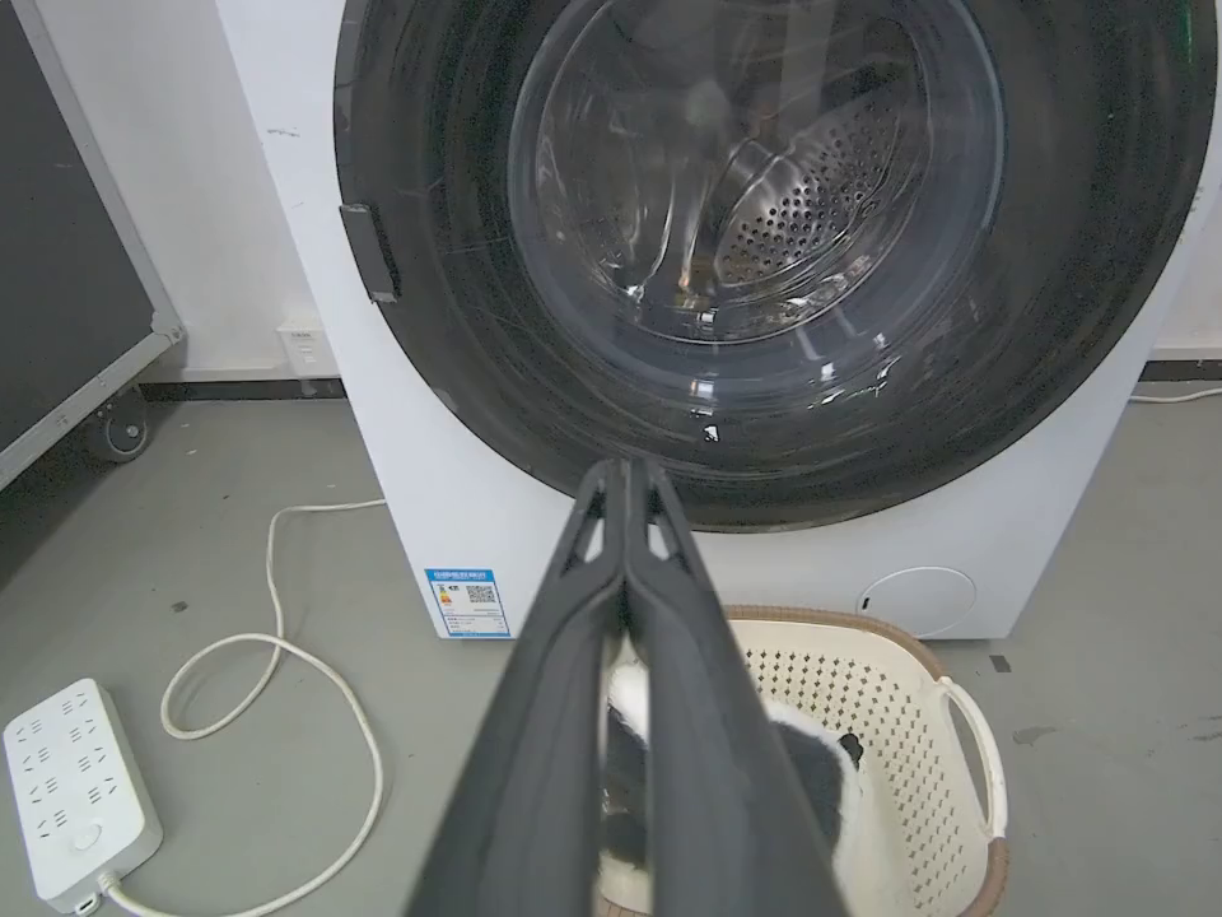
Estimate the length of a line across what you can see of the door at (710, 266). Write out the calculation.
True size ≈ 48.1 cm
Endpoints: (358, 266), (1162, 266)
Size in pixels = 1162 - 358 = 804 px
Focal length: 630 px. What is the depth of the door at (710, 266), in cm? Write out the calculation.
Depth = focal length × true size / size in pixels = 630 × 48.1 / 804 = 37.7 cm
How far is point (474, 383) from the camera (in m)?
0.44
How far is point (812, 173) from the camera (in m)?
0.41
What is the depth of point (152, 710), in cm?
66.3
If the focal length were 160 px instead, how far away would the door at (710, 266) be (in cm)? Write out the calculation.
Depth = focal length × true size / size in pixels = 160 × 48.1 / 804 = 9.6 cm
